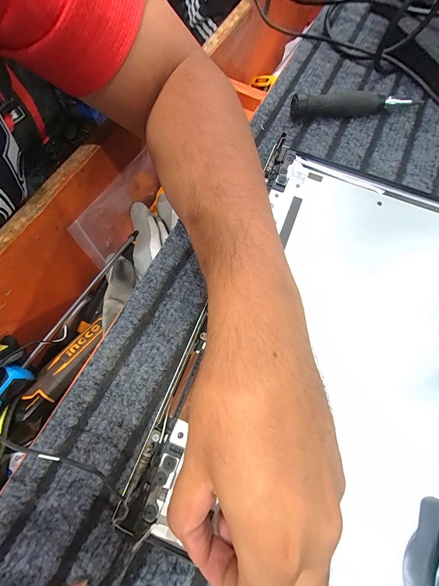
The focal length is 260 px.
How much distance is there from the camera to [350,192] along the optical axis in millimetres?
243

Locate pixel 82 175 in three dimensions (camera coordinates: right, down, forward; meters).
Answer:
(-0.134, -0.115, 0.251)

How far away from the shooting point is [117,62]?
181 millimetres

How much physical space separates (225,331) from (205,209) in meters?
0.07

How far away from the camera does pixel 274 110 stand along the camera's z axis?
27.4cm

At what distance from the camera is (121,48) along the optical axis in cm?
17.8

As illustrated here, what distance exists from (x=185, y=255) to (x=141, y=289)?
0.147 feet

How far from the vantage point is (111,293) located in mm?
292

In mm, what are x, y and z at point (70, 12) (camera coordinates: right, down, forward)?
(-90, -169, 155)

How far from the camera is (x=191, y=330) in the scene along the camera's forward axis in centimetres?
19.2

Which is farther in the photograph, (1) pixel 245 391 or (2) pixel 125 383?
(2) pixel 125 383

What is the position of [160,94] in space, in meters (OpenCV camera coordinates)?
(-0.045, -0.153, 0.198)

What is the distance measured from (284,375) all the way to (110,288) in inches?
9.44

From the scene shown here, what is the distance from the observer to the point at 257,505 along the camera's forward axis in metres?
0.09

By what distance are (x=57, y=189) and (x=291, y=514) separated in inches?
11.21

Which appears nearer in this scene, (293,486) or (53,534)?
(293,486)

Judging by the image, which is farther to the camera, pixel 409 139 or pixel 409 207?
pixel 409 139

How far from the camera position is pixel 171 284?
0.20 m

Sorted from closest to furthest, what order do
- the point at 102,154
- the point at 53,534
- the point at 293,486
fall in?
the point at 293,486, the point at 53,534, the point at 102,154

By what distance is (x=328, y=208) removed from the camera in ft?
0.82

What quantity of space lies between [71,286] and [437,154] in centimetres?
42.8

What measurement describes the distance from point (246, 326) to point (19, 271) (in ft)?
0.76

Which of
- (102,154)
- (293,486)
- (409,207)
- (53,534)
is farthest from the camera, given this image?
(102,154)
